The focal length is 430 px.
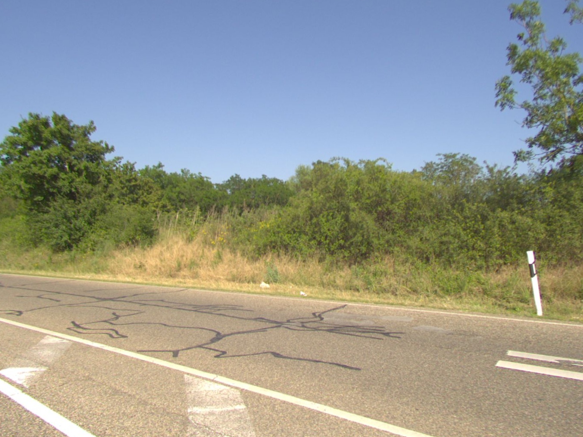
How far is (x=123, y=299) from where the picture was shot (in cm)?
1039

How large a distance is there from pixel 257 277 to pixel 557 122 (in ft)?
30.2

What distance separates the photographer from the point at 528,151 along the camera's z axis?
13185mm

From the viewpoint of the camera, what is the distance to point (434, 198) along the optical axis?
1356cm

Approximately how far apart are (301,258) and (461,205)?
5279 millimetres

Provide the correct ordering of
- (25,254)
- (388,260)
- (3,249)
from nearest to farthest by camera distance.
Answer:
1. (388,260)
2. (25,254)
3. (3,249)

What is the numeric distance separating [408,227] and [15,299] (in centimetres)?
1089

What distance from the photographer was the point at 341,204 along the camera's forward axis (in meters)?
14.4

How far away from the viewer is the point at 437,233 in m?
12.2

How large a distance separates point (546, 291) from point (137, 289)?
10.5 m

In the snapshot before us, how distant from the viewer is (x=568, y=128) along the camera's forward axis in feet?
38.4

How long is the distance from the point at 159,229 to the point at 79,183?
5.68m

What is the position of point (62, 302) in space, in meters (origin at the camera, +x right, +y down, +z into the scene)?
(-5.46, 1.94, 10.05)

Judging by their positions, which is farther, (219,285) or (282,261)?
(282,261)

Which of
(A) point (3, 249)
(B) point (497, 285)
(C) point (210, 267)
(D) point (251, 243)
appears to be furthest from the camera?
(A) point (3, 249)

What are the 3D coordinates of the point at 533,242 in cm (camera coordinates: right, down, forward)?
(597, 59, 1079)

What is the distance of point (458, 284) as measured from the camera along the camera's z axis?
10.5 metres

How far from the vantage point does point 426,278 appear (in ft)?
37.5

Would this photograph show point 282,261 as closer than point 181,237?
Yes

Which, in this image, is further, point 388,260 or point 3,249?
point 3,249

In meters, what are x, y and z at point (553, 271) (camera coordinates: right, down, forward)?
(6.16, 1.22, 10.29)

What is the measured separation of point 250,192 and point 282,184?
5.65m

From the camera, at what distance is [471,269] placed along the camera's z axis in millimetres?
11269
